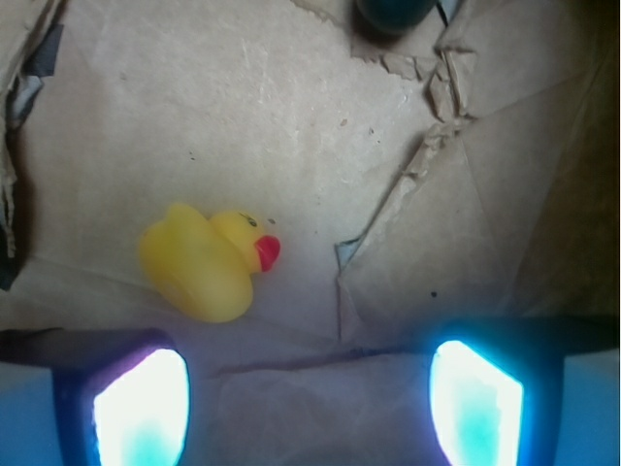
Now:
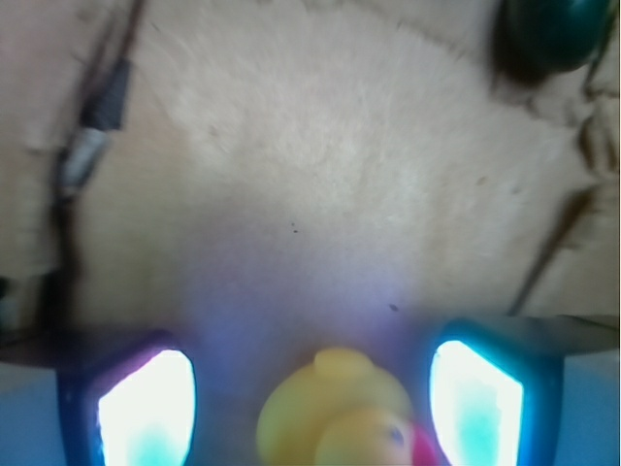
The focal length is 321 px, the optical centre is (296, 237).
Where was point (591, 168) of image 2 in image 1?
[435, 113]
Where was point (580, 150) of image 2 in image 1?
[426, 99]
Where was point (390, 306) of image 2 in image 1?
[269, 220]
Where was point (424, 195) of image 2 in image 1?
[295, 132]
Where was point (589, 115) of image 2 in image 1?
[433, 69]
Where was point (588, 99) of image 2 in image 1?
[436, 55]
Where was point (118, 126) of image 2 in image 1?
[51, 73]
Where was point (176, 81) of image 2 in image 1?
[95, 37]
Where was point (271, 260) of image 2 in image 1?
[173, 181]
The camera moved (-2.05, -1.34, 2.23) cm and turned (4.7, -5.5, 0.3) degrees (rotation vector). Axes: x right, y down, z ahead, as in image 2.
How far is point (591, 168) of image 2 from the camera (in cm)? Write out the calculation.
Match in image 1: (435, 113)
Lens distortion: too large to triangulate
Depth ≈ 7.1 cm
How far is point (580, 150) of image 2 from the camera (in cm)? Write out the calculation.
Match in image 1: (426, 99)
Lens distortion: too large to triangulate
Depth ≈ 7.1 cm
